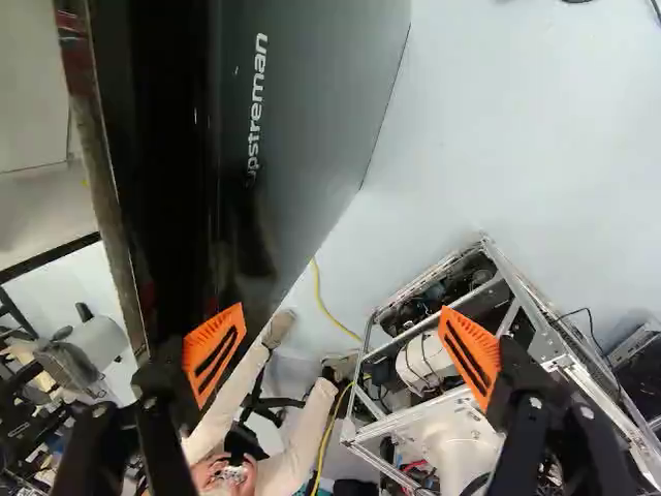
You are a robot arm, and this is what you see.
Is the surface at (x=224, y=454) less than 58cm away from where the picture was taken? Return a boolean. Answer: false
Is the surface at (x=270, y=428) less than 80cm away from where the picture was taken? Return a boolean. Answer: false
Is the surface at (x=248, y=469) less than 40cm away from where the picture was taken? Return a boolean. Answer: false
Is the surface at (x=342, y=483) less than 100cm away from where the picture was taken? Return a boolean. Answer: false
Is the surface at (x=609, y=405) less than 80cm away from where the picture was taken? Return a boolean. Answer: true
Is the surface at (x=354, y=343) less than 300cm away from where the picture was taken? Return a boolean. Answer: true
